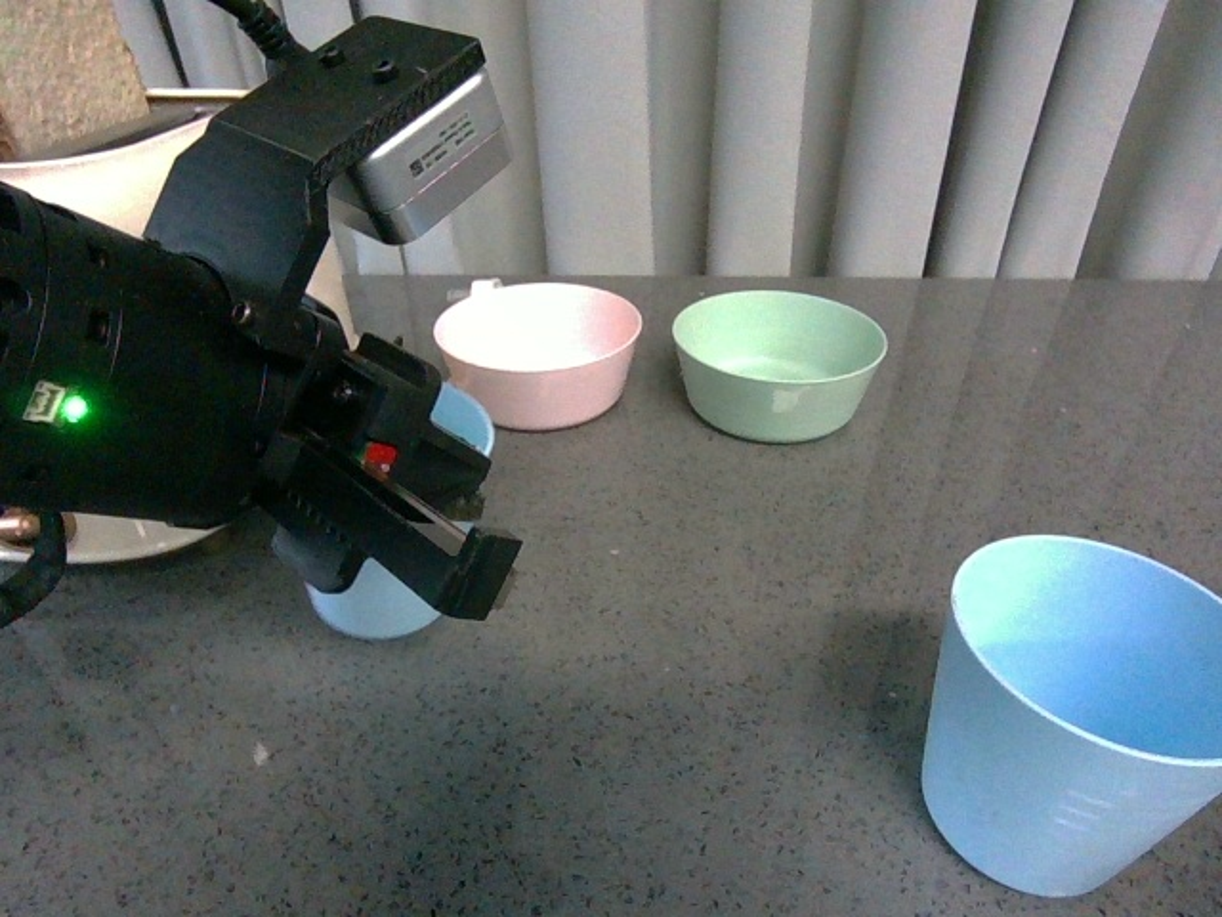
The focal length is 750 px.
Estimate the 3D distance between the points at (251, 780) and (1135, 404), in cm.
51.1
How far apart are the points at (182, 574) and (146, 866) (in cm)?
13.2
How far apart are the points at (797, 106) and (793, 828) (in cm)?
51.1
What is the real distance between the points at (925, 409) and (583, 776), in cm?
31.2
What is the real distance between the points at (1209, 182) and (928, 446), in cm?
35.5
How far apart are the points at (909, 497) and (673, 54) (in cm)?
42.2
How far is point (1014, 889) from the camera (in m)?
0.214
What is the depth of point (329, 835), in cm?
23.1
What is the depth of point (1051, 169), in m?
0.556
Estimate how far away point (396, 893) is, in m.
0.217
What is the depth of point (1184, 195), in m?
0.584
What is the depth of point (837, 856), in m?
0.226
